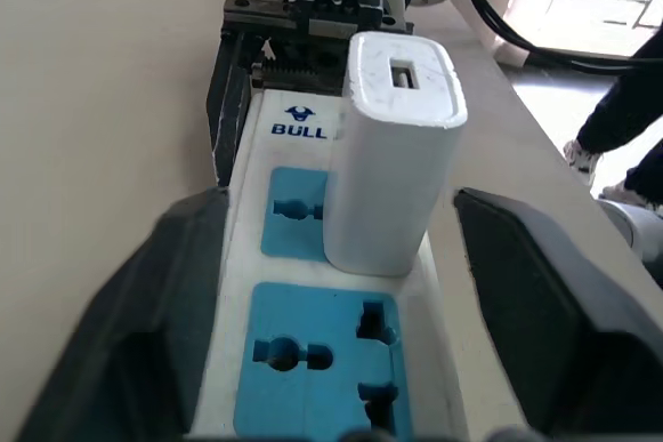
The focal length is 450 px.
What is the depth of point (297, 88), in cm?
19.9
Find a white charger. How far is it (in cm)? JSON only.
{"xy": [391, 160], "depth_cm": 9.2}
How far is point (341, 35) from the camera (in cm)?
18.5
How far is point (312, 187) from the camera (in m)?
0.14
